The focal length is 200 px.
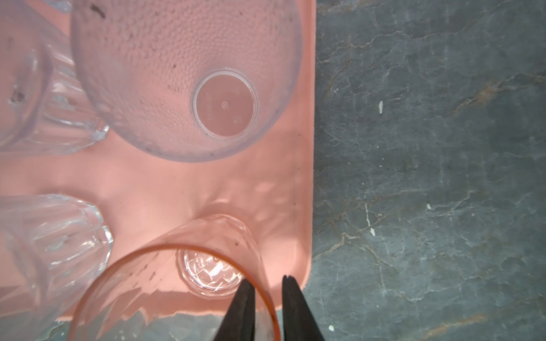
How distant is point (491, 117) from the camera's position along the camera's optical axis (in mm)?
164

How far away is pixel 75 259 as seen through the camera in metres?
0.111

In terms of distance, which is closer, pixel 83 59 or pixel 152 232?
pixel 83 59

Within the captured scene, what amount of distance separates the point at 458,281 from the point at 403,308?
4.9 cm

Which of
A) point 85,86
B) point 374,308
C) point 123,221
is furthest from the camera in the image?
point 374,308

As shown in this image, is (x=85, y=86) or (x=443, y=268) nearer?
(x=85, y=86)

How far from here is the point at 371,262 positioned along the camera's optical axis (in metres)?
0.160

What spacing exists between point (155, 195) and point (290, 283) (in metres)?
0.111

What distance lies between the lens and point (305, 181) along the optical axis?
0.143m

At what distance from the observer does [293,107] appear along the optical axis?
146mm

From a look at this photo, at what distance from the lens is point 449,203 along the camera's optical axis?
164 mm

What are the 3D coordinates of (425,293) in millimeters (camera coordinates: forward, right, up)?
(165, 122, -92)

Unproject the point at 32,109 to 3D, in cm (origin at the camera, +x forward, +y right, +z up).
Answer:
(8.5, -10.4, 2.5)

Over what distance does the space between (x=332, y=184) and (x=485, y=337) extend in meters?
0.176

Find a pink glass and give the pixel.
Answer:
(160, 292)

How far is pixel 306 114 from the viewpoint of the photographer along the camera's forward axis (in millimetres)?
140

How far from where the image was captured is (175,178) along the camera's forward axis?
143 mm

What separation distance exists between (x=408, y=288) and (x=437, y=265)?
0.029 meters
